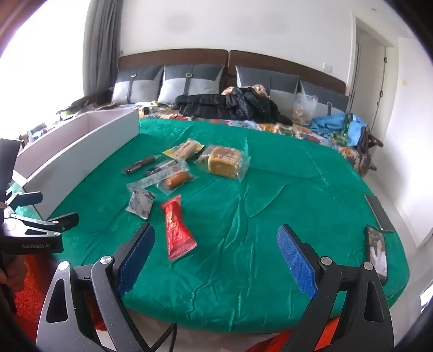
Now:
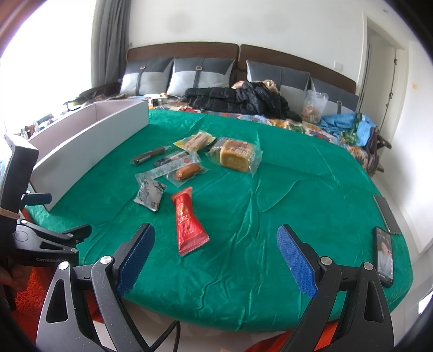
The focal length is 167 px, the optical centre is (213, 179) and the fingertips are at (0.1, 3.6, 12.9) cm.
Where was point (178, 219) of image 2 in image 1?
[167, 226]
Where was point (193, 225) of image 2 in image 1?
[182, 232]
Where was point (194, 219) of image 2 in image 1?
[182, 226]
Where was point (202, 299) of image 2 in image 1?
[192, 302]
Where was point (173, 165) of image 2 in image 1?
[163, 174]
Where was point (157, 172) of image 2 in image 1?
[147, 181]
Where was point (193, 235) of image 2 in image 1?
[182, 241]
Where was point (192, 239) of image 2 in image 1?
[181, 245]
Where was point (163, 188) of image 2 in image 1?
[153, 196]
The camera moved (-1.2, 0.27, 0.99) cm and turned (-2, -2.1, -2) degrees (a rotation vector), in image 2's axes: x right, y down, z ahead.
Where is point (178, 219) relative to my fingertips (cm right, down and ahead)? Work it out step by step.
In image 1: (167, 226)
Lens distortion: small
Without the rotation = (167, 226) rotated by (2, 2.1, 2) degrees = (172, 218)
Disparity in x = 172 - 178 = -6 px, too small to triangulate
Depth by eye: about 23.9 cm
Right of the camera: about -5.3 cm
Down from the camera: about 6.0 cm
Offset = (right, down, depth) - fingertips = (-5.3, 6.0, 23.9) - (0.1, 3.6, 12.9) = (-5.4, 2.4, 11.0) cm
If I closed now, would that point be between the fingertips? no
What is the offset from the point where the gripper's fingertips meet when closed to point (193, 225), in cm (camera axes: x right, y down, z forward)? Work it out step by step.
In image 1: (182, 232)
Lens distortion: small
Without the rotation = (182, 232) rotated by (2, 2.1, 2) degrees = (187, 224)
Disparity in x = 187 - 193 = -6 px, too small to triangulate
Depth by eye: about 22.1 cm
Right of the camera: about -2.7 cm
Down from the camera: about 6.3 cm
Offset = (right, down, depth) - fingertips = (-2.7, 6.3, 22.1) - (0.1, 3.6, 12.9) = (-2.8, 2.7, 9.2) cm
If I closed now, would that point be between the fingertips? no
